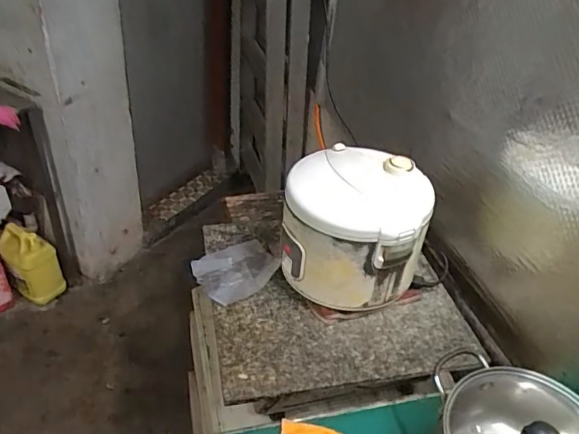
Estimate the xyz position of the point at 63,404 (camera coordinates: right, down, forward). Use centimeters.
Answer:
(-74.3, 61.7, 162.7)

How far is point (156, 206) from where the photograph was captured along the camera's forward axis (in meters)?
2.275

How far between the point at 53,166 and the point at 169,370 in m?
0.808

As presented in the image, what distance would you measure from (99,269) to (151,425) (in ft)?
2.415

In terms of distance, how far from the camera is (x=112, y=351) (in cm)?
175.3

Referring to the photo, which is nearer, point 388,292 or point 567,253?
point 567,253

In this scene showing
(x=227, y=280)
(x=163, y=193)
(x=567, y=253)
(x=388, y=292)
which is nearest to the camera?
(x=567, y=253)

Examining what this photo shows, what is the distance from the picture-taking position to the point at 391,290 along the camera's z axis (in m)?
0.897

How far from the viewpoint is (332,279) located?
2.800ft

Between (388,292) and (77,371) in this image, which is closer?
(388,292)

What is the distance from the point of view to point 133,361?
1720mm

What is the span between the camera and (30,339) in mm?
1815

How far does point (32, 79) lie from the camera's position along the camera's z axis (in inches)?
60.08

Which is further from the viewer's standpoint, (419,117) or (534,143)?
(419,117)

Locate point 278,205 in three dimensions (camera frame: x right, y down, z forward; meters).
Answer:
(-0.031, -0.032, 1.350)

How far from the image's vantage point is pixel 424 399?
78.3cm

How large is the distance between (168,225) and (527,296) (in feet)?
5.563

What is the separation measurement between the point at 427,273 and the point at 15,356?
1.497 m

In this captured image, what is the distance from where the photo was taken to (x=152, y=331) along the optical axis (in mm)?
1802

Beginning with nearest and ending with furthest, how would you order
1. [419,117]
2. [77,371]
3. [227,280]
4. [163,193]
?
1. [227,280]
2. [419,117]
3. [77,371]
4. [163,193]

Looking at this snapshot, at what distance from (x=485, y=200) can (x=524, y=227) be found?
4.03 inches

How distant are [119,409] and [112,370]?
144 mm

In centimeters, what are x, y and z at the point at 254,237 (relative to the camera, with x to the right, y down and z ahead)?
(-7.8, 4.5, 109.4)
